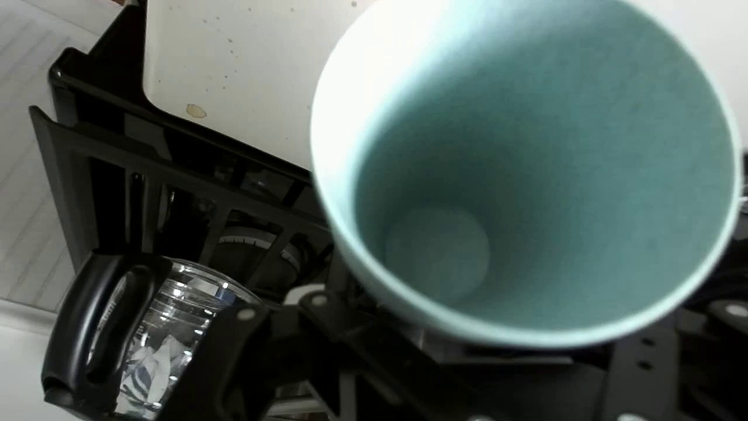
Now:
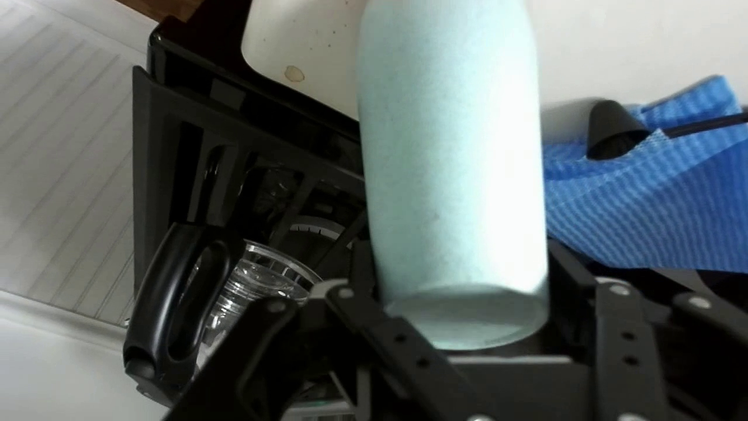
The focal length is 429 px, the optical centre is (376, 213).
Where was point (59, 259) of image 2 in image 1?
[13, 255]
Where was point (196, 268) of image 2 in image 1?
[116, 293]
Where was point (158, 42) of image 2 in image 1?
[58, 77]
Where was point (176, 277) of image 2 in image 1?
[92, 307]
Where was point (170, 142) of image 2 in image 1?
[82, 172]
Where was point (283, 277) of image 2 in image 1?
[215, 295]
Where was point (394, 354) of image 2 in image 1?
on the gripper
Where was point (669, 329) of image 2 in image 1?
on the gripper
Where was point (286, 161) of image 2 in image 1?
[196, 192]
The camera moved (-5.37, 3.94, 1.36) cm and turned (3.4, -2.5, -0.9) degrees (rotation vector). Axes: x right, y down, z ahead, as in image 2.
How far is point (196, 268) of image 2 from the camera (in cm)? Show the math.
Match in image 1: (116, 293)
Lens distortion: small
Without the rotation = (116, 293) rotated by (-3.4, 2.5, 0.9) degrees = (137, 313)
Shift in x = 137 - 196 = -59 px
Pixels from centre = 137 - 376 = -239 px
Depth = (focal length * move right - pixels from centre * move ahead) / shift = (429 * (-5.37) - (-239) * 1.36) / (-59) = (-2303.73 - (-325.04)) / (-59) = -1978.69 / (-59) = 33.5 cm
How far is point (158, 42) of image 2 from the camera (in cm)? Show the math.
Match in image 1: (58, 77)
Lens distortion: small
Without the rotation = (58, 77) rotated by (-3.4, 2.5, 0.9) degrees = (93, 104)
Shift in x = 93 - 158 = -65 px
Pixels from centre = 93 - 376 = -283 px
Depth = (focal length * move right - pixels from centre * move ahead) / shift = (429 * (-5.37) - (-283) * 1.36) / (-65) = (-2303.73 - (-384.88)) / (-65) = -1918.85 / (-65) = 29.5 cm
